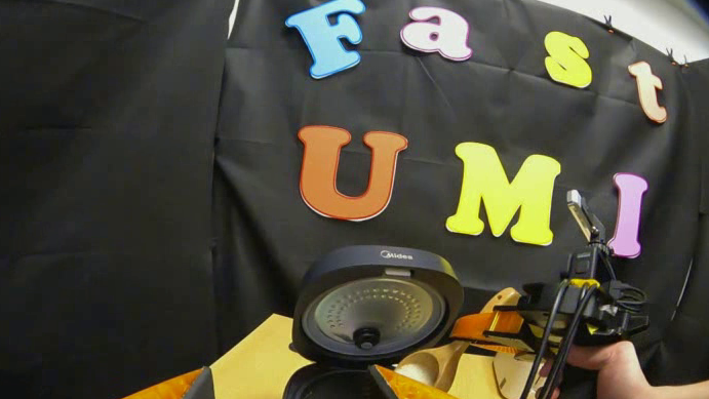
depth at the spot at pixel (66, 246): 21.1 inches
the spot at pixel (155, 96) vs the spot at pixel (278, 87) nearer: the spot at pixel (155, 96)
true distance the spot at pixel (79, 69) to the spot at pixel (101, 84): 3.1 inches
